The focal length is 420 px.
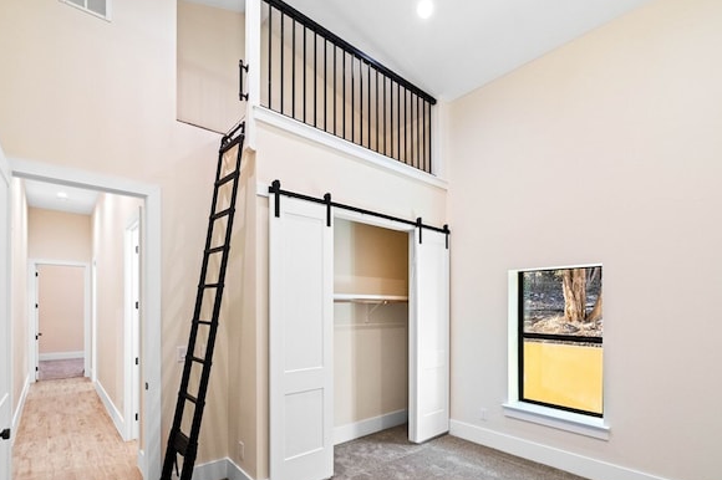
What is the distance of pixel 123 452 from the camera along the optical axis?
401 cm

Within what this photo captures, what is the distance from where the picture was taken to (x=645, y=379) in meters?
3.06

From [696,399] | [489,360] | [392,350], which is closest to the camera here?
[696,399]

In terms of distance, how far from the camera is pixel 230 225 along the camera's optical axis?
2966 mm

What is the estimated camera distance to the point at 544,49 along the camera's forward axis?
3.79 meters

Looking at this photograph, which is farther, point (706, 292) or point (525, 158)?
point (525, 158)

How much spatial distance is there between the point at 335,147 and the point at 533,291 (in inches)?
90.2

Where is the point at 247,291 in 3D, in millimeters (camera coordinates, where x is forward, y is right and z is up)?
(3147, -852, -387)

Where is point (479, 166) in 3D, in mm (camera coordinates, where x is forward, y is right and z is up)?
(4317, 1223, 761)

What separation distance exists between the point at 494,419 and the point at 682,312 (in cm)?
185

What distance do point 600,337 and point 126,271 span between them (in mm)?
4541

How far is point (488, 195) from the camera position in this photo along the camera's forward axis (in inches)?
166

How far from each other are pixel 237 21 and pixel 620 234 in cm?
406

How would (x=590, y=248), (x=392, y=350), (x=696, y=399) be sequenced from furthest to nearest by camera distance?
1. (x=392, y=350)
2. (x=590, y=248)
3. (x=696, y=399)

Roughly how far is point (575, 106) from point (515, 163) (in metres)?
0.68

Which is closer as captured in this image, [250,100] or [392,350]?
[250,100]

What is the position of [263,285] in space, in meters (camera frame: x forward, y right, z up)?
(3.05, -0.71, -0.33)

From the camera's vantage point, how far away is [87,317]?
807cm

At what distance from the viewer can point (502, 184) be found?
4094mm

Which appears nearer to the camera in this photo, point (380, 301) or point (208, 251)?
point (208, 251)

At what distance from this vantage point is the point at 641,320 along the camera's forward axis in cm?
311

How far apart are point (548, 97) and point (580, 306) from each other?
6.23ft

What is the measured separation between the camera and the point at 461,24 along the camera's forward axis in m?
3.80
